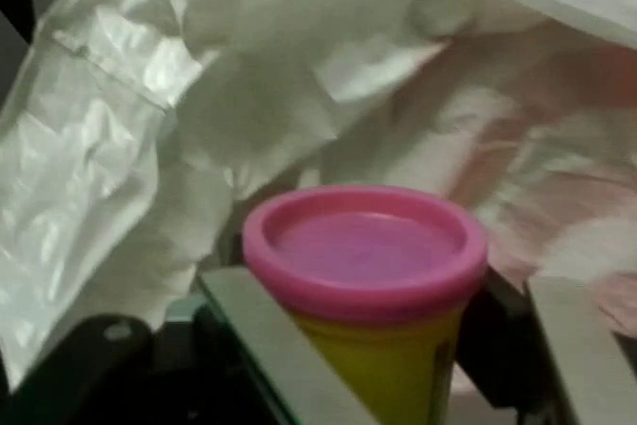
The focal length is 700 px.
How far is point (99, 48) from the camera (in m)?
0.283
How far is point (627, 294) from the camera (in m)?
0.268
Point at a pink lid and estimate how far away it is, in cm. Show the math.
Location: (368, 254)
Opposite edges: (245, 254), (487, 254)
Span in the image = 487 − 245 = 242 px
Actual span ≈ 4.9 cm
Distance from the camera = focal length × actual span ÷ span in the image = 700 × 4.9 ÷ 242 = 14.2 cm
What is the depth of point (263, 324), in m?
0.113
